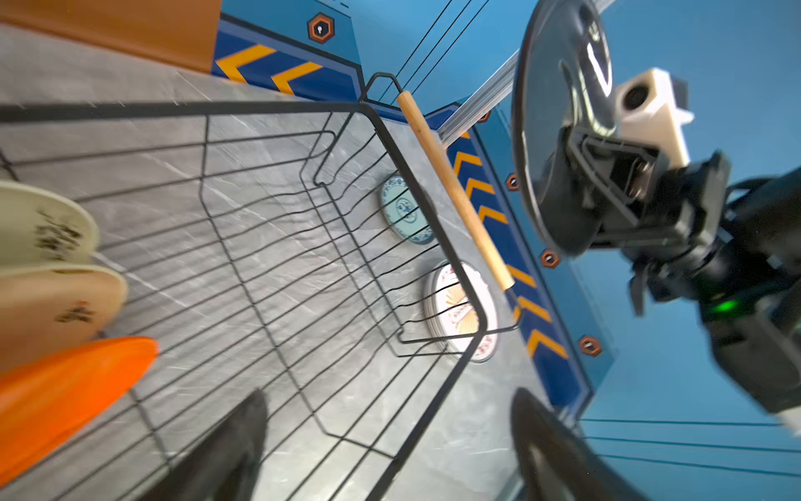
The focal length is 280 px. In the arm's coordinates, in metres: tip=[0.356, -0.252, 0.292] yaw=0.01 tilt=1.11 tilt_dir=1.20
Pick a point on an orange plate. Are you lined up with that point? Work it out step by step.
Orange plate: at (56, 392)
Going straight down, the gripper lands at: (222, 415)
Error right in the image ~ -0.112 m
Error up in the image ~ 0.011 m
Image right, in the arm's axes = (cos(yaw), sin(yaw)) = (cos(0.01), sin(0.01)) = (1.000, 0.010)
Image up, in the arm's axes = (-sin(yaw), cos(yaw)) = (-0.010, 1.000)
Move = error right * image right + error up * image up = -0.112 * (1.000, 0.010) + 0.011 * (-0.010, 1.000) = (-0.112, 0.010) m
Goal = tip + move = (0.356, -0.252) + (-0.112, 0.010) = (0.244, -0.242) m
Distance to move = sqrt((-0.112)**2 + 0.010**2) = 0.112 m
Lined up (within 0.02 m)? 0.112 >= 0.02, so no
